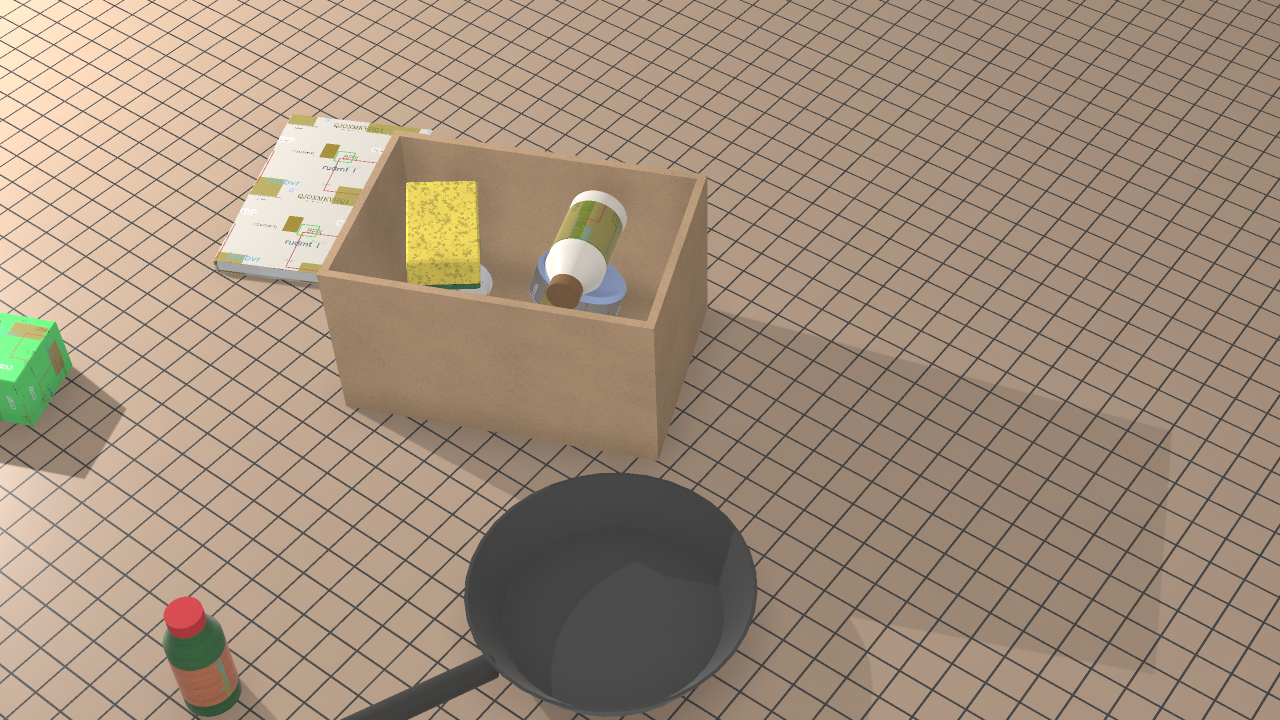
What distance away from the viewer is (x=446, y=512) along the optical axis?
157.4 cm

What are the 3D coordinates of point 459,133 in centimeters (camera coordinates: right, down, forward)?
(-19.5, -24.5, 193.2)

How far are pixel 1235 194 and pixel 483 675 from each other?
3.093 ft

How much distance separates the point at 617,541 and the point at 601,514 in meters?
0.03

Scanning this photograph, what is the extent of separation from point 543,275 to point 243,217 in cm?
39.5

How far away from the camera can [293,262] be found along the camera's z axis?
69.99 inches

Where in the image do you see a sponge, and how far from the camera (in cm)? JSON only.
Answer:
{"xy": [443, 234], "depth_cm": 159.5}

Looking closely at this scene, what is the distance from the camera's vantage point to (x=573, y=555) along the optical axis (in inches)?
60.32

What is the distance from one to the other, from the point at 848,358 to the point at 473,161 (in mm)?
398

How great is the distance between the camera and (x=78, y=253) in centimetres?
181.9

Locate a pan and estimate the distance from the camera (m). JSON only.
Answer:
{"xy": [599, 599], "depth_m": 1.500}

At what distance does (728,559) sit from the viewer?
1.50 m

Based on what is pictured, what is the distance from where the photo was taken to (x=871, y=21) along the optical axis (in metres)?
2.05

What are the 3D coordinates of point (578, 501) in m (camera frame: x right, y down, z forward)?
(-0.053, 0.122, 1.542)

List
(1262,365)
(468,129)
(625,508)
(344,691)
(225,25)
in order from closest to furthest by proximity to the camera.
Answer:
(344,691)
(625,508)
(1262,365)
(468,129)
(225,25)

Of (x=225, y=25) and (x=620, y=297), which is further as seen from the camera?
(x=225, y=25)

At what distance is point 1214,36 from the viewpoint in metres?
2.01

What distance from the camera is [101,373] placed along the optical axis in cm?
170.3

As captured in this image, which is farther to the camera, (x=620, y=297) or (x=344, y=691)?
(x=620, y=297)
